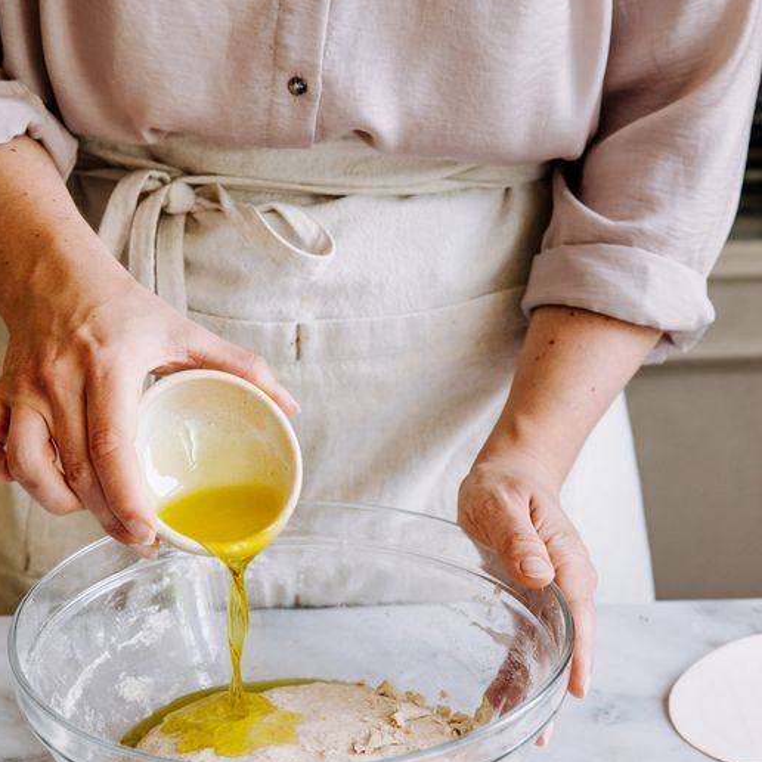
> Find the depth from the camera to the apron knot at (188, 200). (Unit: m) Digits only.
1.3
